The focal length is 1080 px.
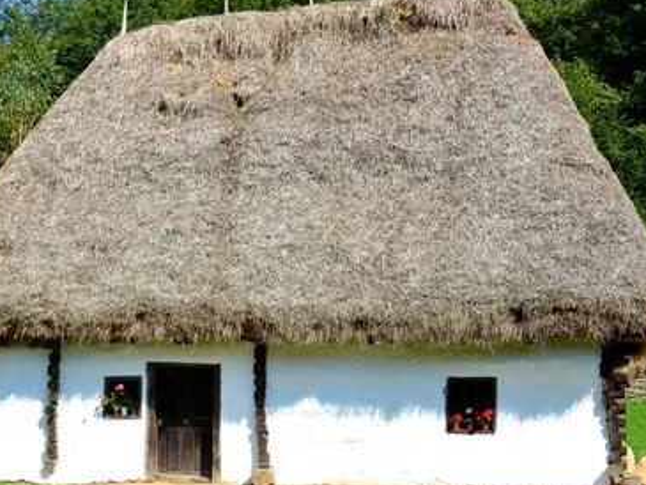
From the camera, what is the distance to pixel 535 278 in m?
14.0

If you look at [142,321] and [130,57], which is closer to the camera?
[142,321]

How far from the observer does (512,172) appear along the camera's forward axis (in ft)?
50.3

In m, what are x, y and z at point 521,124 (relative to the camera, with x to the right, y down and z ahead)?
(2.91, -1.73, 15.97)

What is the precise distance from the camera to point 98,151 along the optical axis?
56.2 ft

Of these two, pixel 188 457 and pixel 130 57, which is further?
pixel 130 57

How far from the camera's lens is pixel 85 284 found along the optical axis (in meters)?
15.1

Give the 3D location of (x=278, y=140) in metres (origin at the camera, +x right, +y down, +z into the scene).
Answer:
(-0.68, -1.56, 16.49)

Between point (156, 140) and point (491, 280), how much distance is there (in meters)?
6.09

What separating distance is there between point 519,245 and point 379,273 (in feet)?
6.20

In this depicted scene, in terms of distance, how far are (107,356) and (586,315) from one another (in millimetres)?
6649

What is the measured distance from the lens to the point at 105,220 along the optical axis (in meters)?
15.9

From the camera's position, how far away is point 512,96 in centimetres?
1645

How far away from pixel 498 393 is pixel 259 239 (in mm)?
3892

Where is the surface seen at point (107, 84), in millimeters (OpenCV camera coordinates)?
(-3719, -2728, 18469)

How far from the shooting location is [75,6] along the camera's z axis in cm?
4935

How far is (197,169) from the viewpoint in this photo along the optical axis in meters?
16.5

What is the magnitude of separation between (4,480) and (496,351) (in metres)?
7.31

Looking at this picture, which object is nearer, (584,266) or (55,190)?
(584,266)

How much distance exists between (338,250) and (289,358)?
1.64 meters

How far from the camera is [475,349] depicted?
47.4 ft
